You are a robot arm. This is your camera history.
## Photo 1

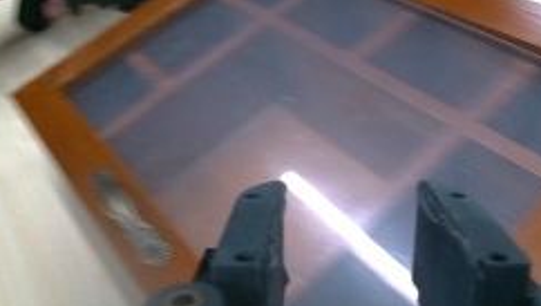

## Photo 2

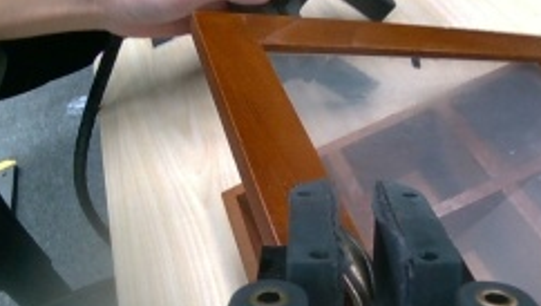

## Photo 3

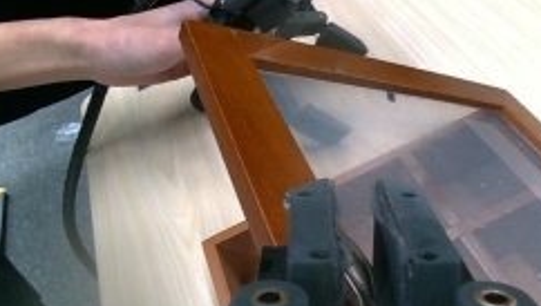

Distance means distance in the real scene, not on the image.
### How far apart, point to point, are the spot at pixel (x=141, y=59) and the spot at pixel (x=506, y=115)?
24.6 cm.

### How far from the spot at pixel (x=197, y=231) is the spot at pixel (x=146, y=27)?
14.7 cm.

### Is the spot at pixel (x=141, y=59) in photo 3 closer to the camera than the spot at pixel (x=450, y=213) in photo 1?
No.

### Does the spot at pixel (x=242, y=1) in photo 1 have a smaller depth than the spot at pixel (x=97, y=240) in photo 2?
Yes.

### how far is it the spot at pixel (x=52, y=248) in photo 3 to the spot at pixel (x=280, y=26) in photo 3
122.5 cm.

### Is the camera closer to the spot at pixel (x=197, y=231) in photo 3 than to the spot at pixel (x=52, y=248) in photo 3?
Yes.

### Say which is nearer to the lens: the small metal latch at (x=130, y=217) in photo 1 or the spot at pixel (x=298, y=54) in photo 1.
The small metal latch at (x=130, y=217) in photo 1.

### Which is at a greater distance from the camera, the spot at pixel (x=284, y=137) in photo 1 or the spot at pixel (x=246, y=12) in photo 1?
The spot at pixel (x=246, y=12) in photo 1.

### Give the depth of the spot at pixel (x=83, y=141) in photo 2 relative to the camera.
44.7 cm.

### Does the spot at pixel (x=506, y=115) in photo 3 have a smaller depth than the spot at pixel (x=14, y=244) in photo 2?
Yes.

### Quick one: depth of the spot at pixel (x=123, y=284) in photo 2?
31.3 cm.

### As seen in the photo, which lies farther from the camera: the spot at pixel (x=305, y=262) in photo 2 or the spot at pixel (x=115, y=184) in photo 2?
The spot at pixel (x=115, y=184) in photo 2.

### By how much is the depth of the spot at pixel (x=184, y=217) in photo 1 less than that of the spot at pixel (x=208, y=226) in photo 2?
11.2 cm.

